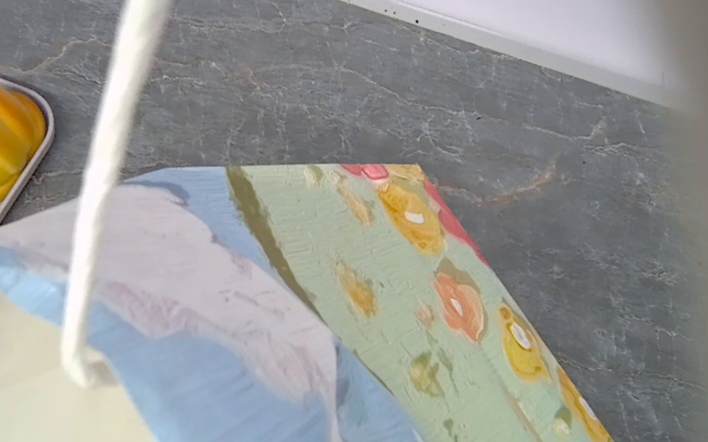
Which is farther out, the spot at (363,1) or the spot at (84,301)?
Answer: The spot at (363,1).
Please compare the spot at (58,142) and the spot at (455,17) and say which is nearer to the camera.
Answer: The spot at (58,142).
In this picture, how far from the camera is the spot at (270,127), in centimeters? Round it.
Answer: 44 cm.
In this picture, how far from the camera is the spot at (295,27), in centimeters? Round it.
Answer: 50 cm.
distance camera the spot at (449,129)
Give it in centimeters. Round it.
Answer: 48 cm.
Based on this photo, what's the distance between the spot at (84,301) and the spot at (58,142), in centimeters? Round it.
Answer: 36 cm.
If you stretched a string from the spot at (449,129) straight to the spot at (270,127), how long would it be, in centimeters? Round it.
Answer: 14 cm.
